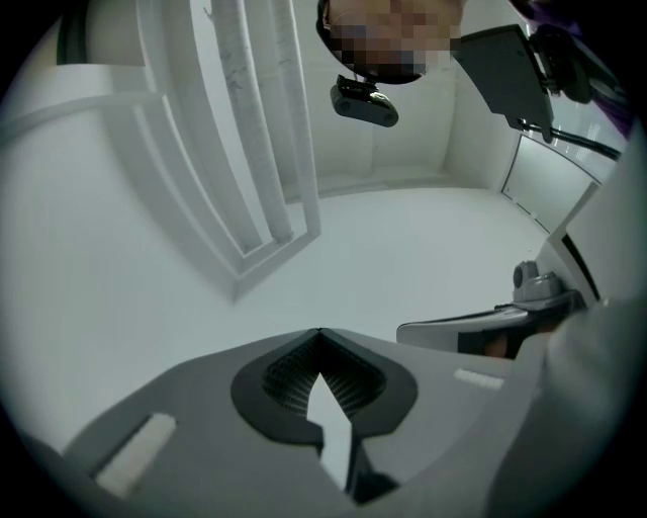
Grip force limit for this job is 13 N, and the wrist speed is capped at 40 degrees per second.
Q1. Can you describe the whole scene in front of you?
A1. You are looking at a mostly white, smooth-walled space through a wide-angle lens with dark corners. A grey body with a black recess fills the bottom, and some dark equipment is at the right and top. Part of the view near the top is pixelated.

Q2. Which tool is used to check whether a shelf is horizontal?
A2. A spirit level

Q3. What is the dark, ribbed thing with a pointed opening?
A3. It looks like a black, funnel-shaped recess with ridged inner walls, set in a grey body.

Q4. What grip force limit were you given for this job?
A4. 13 N

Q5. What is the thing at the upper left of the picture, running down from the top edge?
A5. It is a pair of pale, rounded vertical bars or tubes set in a white frame.

Q6. Quick check: how far is the spot at pixel (198, 256) from the white framed panel at pixel (253, 152), in cm? Format: JSON
A6. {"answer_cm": 49.9}

